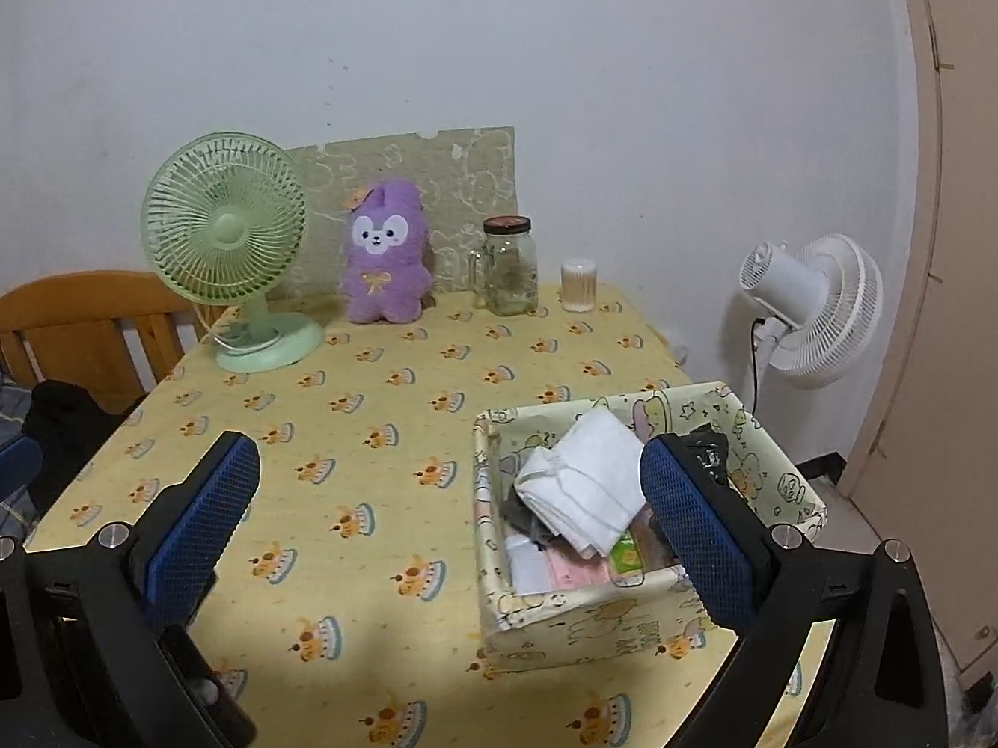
With 12 o'clock as straight ahead, which is closer to the direction of the white fan at column 814, row 310 for a viewer at the camera looking where it looks: 9 o'clock or 3 o'clock?
3 o'clock
If the robot turned its wrist camera as little as possible so that the white fan at column 814, row 310 just slipped out of view, would it turn right or left?
Left
Which side of the purple plush toy needs a block so the green fan at column 227, row 255 can't slide sideways into it, left or right, from the camera's view?
Left
Which of the green fan at column 227, row 255 or the purple plush toy would a right-to-left scan of the image pass over first?
The purple plush toy
